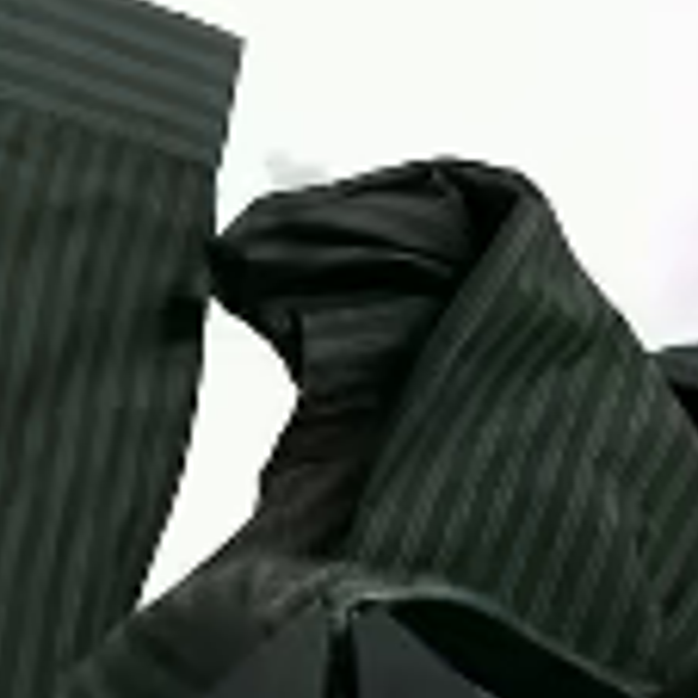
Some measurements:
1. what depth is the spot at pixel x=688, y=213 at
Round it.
It's roughly 58 centimeters from the lens.
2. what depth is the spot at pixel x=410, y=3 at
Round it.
It's roughly 54 centimeters from the lens.
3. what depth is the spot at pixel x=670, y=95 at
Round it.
It's roughly 58 centimeters from the lens.
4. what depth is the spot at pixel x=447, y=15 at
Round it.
It's roughly 55 centimeters from the lens.
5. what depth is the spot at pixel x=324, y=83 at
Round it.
It's roughly 52 centimeters from the lens.
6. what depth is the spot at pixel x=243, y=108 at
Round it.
It's roughly 51 centimeters from the lens.
